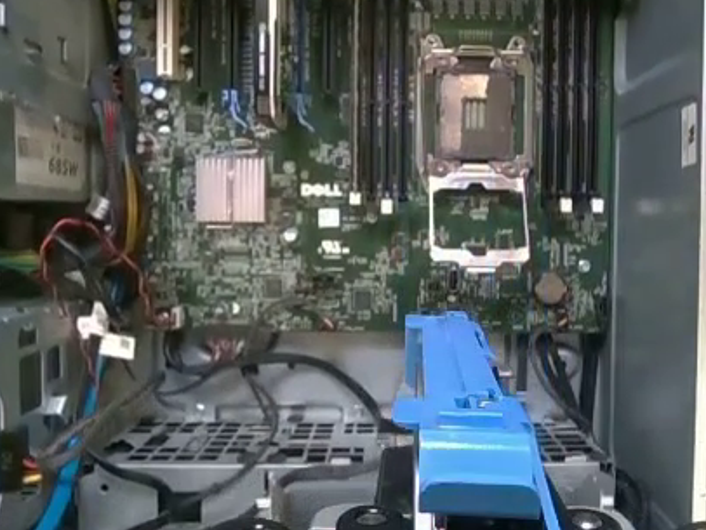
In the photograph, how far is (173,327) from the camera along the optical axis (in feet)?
1.523

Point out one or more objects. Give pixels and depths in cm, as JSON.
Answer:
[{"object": "motherboard", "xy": [371, 134], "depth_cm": 45.1}]

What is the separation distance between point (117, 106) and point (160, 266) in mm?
115

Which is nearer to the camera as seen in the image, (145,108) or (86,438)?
(86,438)

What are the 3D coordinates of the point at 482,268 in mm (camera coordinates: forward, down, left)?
(435, 2, -83)

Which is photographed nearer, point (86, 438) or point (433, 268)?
point (86, 438)

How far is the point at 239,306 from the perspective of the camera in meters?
0.465

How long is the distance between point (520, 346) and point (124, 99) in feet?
1.018

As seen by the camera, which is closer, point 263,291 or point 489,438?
point 489,438

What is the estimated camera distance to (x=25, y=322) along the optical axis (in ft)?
1.184

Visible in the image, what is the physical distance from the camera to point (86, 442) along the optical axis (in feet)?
1.301

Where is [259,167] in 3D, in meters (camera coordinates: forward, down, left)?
(0.453, -0.063, 0.060)

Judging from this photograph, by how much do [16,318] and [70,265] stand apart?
61 mm

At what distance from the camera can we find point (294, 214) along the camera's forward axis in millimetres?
459

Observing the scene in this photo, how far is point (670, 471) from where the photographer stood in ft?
1.129

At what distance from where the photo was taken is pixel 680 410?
330 mm

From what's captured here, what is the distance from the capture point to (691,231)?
32.5cm

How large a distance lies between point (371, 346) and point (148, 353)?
5.83 inches
